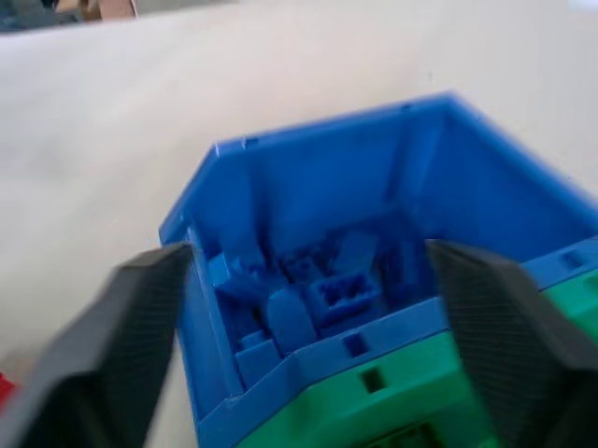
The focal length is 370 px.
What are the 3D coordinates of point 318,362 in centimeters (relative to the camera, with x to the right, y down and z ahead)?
(0.7, 4.0, 10.6)

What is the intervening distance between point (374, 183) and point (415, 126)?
0.039 m

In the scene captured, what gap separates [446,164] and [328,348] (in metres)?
0.146

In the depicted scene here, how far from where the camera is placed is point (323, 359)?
0.106 meters

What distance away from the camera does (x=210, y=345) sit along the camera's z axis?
0.457 ft

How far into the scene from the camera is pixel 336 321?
0.175 metres

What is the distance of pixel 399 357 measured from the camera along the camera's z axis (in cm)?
10.7

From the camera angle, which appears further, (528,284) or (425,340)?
(425,340)

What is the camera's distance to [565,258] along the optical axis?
0.129 metres

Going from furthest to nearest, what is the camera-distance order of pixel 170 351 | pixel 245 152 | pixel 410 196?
1. pixel 410 196
2. pixel 245 152
3. pixel 170 351

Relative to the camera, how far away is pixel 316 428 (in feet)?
0.320

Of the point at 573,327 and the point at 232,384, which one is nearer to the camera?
the point at 573,327

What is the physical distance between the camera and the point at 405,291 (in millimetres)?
201

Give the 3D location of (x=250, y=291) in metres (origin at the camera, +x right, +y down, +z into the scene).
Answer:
(-0.021, 0.034, 0.181)

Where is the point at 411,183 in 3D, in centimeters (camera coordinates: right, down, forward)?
(7.3, -2.5, 23.0)

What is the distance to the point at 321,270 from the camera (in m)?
0.202

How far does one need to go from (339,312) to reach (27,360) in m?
0.171

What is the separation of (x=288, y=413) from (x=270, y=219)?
0.391ft

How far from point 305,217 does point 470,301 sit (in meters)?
0.141

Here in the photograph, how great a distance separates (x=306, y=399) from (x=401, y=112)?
0.152m

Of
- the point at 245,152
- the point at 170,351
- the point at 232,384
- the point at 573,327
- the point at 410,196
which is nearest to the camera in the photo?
the point at 573,327

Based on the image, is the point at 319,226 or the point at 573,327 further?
the point at 319,226

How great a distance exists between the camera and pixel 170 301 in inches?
3.26
